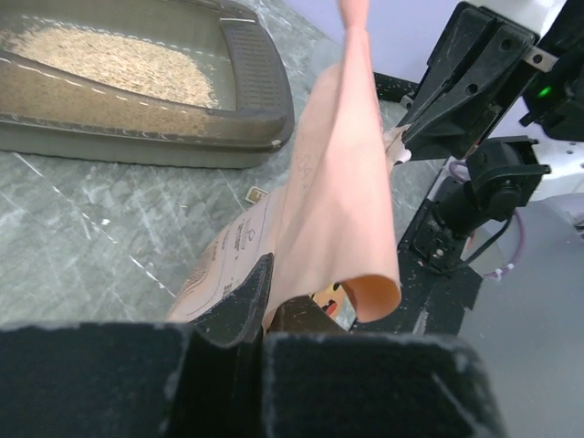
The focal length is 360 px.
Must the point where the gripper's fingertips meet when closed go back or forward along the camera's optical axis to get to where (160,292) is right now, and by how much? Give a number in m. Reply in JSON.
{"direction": "forward", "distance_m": 0.179}

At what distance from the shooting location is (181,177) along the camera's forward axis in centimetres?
40.4

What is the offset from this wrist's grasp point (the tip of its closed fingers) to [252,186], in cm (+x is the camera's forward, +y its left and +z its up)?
(28.6, 4.1, 6.0)

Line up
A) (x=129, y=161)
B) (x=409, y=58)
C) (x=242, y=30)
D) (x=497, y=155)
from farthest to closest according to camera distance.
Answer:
(x=409, y=58)
(x=242, y=30)
(x=497, y=155)
(x=129, y=161)

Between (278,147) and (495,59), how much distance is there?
0.740ft

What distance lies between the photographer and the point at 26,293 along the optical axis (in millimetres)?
287

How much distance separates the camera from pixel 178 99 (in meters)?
0.445

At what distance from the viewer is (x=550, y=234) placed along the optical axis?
0.634m

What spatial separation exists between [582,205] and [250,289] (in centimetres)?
82.7

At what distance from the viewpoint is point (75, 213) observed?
1.105 ft

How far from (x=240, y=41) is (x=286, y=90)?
0.312 ft

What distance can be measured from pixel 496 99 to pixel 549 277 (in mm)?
430

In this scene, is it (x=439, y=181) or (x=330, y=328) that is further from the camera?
(x=439, y=181)

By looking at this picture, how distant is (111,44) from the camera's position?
1.507 ft

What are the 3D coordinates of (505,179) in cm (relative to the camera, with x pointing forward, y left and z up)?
(40.7, -24.6, 4.8)

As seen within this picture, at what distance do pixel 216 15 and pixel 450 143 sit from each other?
363 millimetres

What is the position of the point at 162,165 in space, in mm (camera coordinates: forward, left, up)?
(402, 144, 63)

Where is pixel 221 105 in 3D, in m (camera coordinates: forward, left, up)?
(0.484, 0.094, 0.158)

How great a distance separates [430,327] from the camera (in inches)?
16.43

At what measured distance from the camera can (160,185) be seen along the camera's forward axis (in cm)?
38.8

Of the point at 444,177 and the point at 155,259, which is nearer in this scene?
the point at 155,259

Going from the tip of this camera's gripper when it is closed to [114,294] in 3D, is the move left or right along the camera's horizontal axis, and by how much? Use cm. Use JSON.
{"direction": "left", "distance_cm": 14.9}

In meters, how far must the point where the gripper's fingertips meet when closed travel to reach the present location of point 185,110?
0.245

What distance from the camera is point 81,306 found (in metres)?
0.298

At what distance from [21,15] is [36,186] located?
0.249 metres

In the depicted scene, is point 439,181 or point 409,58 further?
point 409,58

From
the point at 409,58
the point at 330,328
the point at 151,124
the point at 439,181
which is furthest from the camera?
the point at 409,58
